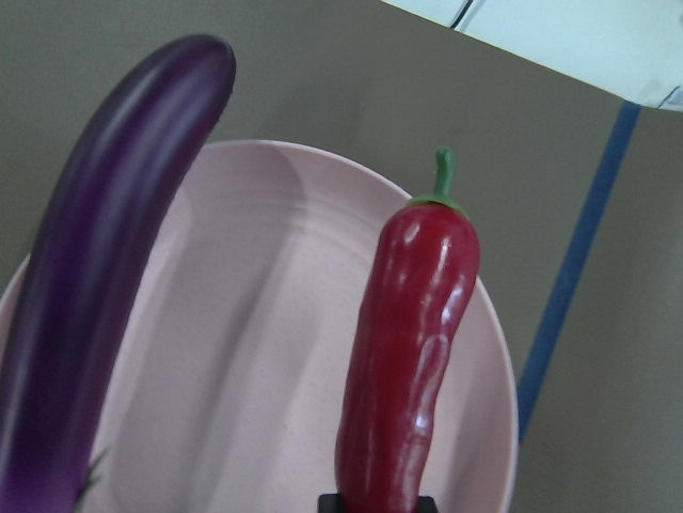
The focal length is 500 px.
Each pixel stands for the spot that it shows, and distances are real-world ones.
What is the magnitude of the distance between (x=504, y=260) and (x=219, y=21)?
215mm

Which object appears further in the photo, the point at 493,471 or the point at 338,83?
the point at 338,83

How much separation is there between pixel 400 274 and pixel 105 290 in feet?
0.41

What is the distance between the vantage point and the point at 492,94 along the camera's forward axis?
0.28 metres

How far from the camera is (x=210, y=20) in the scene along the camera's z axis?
0.30 metres

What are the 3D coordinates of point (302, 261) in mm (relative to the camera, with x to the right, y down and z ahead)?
(-19, 1, 247)

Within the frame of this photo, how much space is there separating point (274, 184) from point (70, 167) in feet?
0.29

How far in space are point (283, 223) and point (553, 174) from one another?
0.473 feet

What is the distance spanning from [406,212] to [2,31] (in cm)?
30.8

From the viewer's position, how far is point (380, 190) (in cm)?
23.4

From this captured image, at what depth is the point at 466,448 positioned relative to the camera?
212 millimetres

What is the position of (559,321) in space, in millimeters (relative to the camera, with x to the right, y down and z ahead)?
(105, 30, 239)

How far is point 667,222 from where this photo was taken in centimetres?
25.2

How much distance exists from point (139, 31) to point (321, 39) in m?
0.11

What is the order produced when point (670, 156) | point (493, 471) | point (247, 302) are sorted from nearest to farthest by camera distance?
point (493, 471)
point (247, 302)
point (670, 156)

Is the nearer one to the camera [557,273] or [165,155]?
[165,155]

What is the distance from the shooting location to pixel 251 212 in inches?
9.85

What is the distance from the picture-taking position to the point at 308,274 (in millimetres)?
245

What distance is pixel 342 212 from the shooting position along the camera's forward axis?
246 millimetres

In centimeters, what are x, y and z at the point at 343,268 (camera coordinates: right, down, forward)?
(0.1, 0.5, 24.5)

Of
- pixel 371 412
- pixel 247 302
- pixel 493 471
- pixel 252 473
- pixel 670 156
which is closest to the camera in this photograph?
pixel 371 412

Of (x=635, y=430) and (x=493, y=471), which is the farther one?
(x=635, y=430)

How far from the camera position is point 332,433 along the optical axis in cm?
22.5
